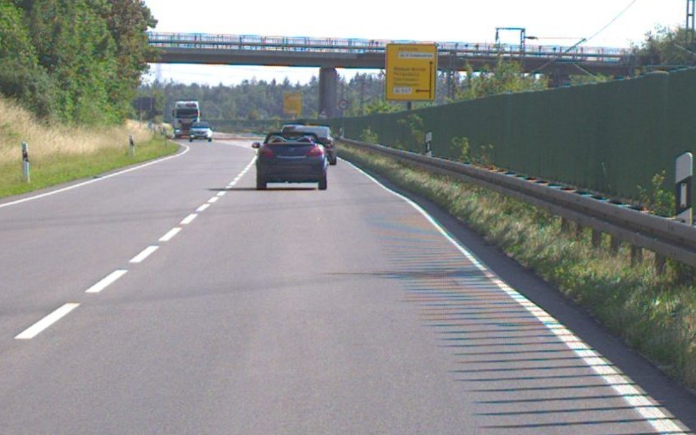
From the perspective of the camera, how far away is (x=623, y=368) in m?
18.2

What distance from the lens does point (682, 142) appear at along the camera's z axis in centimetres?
2621

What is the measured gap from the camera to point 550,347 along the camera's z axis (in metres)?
19.8

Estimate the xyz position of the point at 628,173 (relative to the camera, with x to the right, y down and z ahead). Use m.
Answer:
(3.01, -0.46, 31.50)

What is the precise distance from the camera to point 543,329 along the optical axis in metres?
21.4

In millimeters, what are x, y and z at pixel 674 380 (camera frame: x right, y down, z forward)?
(1933, 959, 17408)

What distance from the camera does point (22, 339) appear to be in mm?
19975

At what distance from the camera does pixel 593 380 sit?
17323 mm

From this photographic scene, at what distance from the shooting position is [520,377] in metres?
17.5

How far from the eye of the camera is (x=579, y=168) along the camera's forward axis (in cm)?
3798

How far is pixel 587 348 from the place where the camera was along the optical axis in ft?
64.1
